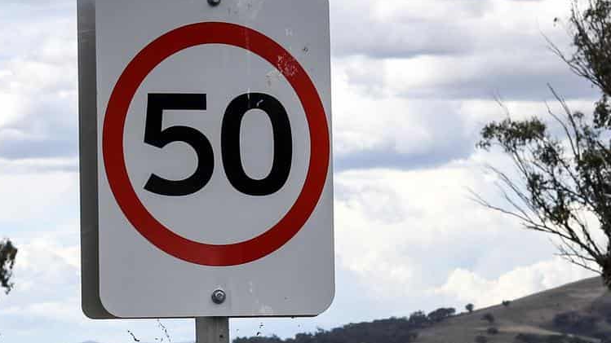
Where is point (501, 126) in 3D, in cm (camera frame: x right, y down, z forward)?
(684, -157, 4653)

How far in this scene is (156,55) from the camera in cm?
323

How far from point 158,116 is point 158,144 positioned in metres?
0.07

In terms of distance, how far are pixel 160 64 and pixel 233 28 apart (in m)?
0.21

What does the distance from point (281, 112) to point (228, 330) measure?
556mm

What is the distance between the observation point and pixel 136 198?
3.18 m

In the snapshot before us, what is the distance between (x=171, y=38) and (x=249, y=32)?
0.20 m

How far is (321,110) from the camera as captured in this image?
131 inches

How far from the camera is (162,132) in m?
3.20

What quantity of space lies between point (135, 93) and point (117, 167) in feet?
0.62

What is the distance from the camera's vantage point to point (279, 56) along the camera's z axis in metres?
3.31

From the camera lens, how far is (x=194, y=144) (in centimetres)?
321

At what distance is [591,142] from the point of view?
45.3 m

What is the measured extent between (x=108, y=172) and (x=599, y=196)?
42797 mm

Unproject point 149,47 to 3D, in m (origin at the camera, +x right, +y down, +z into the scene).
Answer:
(-0.38, -0.31, 3.23)

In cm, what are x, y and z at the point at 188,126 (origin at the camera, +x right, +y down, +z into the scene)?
(-29, -11, 321)

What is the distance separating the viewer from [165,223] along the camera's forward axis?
319 centimetres

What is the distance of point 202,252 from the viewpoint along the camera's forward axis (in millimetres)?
3199
